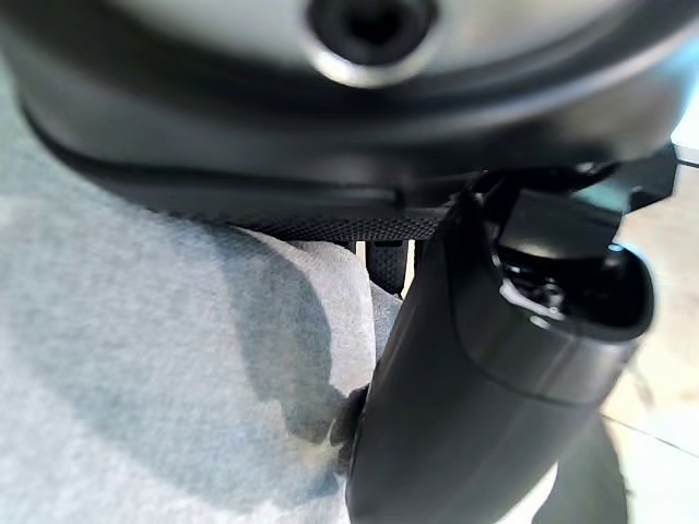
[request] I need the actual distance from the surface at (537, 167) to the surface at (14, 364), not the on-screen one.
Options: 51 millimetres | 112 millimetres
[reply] 112 millimetres
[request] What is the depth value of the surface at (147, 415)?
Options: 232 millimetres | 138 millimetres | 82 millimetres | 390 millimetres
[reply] 82 millimetres
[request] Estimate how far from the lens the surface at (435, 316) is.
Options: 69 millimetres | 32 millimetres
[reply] 69 millimetres
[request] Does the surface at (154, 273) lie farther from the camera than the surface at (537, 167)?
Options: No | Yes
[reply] Yes
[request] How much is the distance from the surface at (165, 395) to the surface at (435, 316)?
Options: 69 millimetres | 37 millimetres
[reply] 69 millimetres
